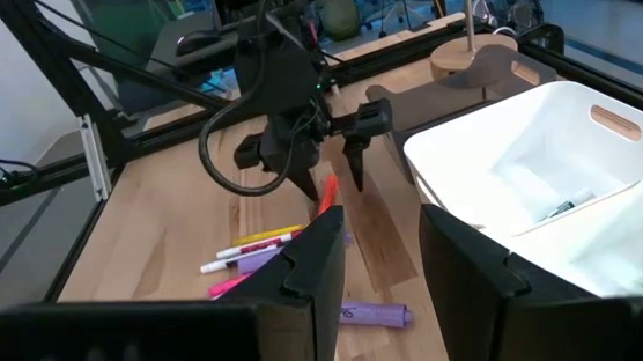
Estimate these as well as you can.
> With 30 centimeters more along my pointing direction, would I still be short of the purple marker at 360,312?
No.
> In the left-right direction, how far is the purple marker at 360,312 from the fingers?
Left 0.3 centimeters.
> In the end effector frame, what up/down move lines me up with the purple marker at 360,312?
Down 17.8 centimeters.
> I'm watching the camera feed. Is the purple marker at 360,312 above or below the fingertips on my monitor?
Below.
